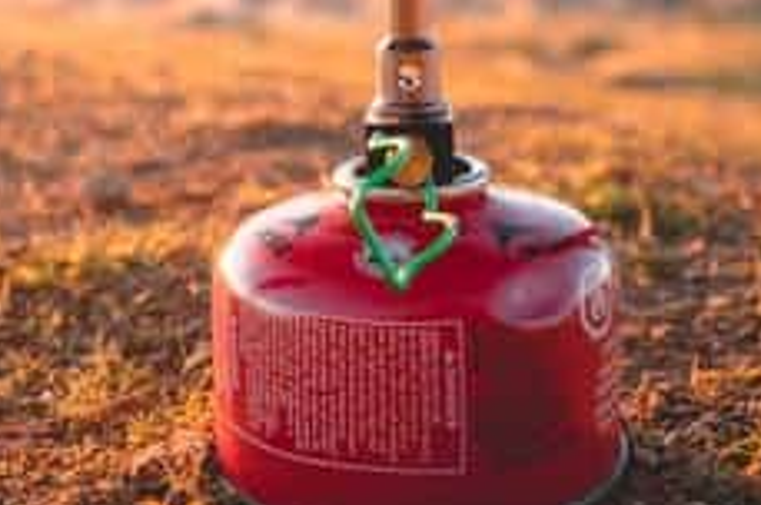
Query: Tell me the distance from the viewpoint to the red gas canister at (417, 360).
A) 43.0 centimetres
B) 66.4 centimetres
Result: A) 43.0 centimetres
Query: I want to know how far the canister label at (347, 387) is from the camera.
A) 43.5 centimetres
B) 20.1 centimetres
Result: A) 43.5 centimetres
Query: Distance from the red gas canister at (417, 360) to the canister label at (347, 387)?
Result: 1.7 centimetres.
